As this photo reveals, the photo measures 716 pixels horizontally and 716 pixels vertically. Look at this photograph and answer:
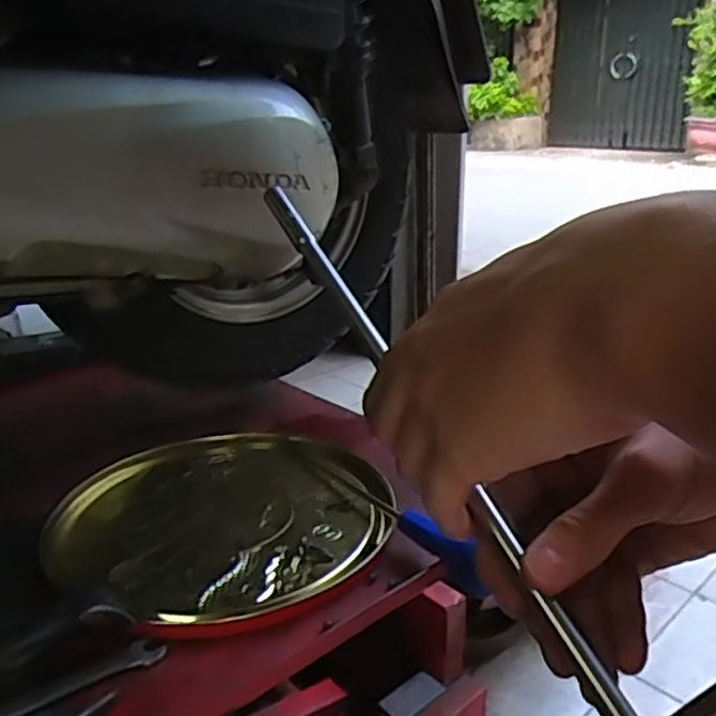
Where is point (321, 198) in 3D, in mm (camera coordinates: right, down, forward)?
(-28, -120, 525)

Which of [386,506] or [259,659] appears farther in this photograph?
[386,506]

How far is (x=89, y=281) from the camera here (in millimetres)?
470

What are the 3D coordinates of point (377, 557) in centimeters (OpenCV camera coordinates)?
(1.4, 14.0, 49.0)

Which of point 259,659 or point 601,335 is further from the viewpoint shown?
point 259,659

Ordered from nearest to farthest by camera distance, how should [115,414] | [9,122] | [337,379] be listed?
1. [9,122]
2. [115,414]
3. [337,379]

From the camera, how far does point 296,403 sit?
790 millimetres

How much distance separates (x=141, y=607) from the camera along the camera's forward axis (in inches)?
17.61

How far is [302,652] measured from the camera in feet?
1.391

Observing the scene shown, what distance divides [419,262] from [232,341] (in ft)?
3.850

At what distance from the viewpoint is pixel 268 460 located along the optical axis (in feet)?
2.107

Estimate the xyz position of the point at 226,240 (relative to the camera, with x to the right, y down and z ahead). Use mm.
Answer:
(-92, -82, 489)

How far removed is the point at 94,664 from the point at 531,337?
0.356m

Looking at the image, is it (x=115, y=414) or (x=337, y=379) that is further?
(x=337, y=379)

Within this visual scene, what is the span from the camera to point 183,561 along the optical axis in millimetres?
501

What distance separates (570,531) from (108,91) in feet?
1.188

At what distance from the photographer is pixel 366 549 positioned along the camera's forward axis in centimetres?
50.7

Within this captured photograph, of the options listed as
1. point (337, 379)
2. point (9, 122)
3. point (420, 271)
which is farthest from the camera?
point (420, 271)

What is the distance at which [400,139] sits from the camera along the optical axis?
0.810 m

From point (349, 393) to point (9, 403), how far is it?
0.499m

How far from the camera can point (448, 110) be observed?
83.5 cm

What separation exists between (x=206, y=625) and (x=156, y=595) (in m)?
0.050

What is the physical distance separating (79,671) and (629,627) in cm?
31.2
